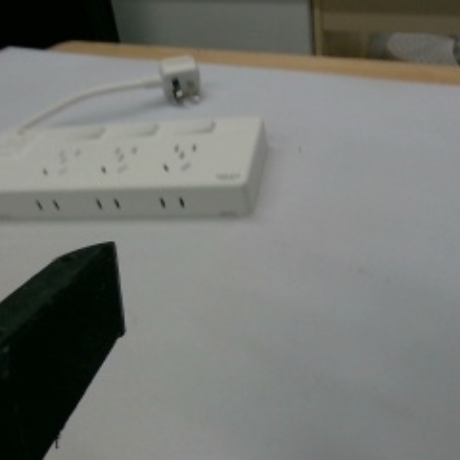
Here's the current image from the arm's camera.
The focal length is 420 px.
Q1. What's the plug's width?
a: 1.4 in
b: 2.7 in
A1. a

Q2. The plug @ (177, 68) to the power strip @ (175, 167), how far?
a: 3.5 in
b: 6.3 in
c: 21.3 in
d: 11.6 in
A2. b

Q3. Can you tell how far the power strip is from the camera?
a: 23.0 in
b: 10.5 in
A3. b

